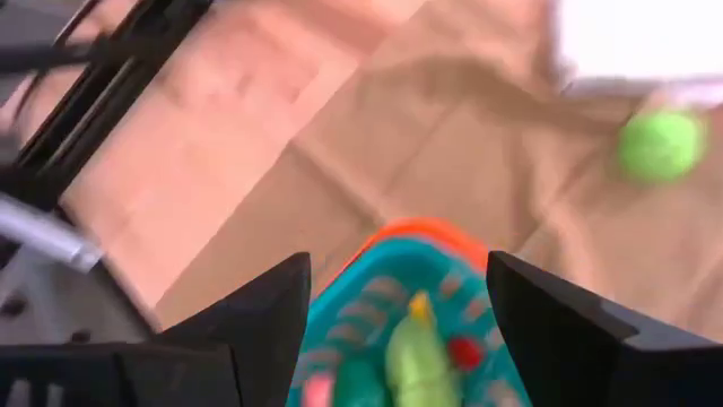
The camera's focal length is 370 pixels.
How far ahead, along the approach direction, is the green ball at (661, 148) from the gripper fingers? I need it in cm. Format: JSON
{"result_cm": 15}
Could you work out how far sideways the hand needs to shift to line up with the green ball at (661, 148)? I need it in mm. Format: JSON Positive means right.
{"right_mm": 194}
